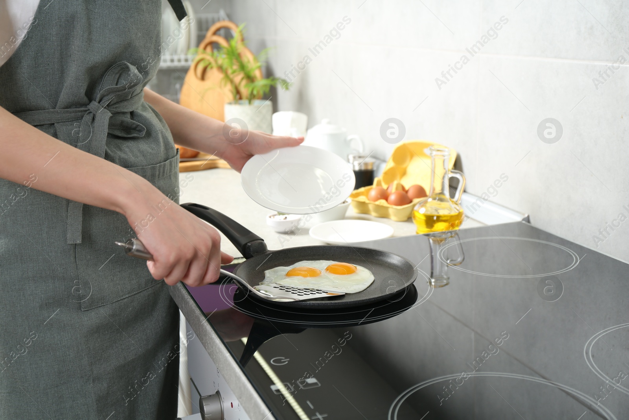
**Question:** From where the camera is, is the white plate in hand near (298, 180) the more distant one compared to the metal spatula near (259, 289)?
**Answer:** yes

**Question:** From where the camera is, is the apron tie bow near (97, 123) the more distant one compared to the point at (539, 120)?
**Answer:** no

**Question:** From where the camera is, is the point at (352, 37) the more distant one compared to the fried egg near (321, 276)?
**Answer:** yes

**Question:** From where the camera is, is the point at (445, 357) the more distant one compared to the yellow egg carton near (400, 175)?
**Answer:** no

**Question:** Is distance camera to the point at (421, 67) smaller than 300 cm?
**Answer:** yes

